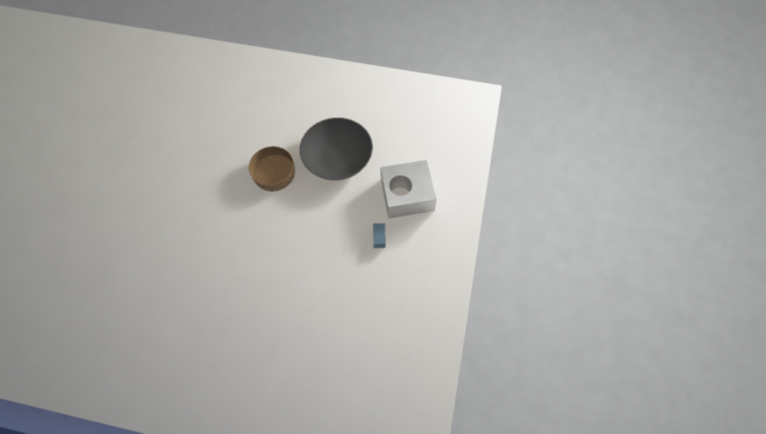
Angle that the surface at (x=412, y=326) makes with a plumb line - 90 degrees
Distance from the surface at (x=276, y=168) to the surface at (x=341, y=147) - 144 mm
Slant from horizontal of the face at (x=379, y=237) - 0 degrees
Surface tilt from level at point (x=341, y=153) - 0 degrees
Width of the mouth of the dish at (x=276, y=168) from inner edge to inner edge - 90 mm
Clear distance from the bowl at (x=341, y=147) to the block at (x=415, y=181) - 30 mm
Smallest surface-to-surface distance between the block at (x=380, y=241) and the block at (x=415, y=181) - 21 mm
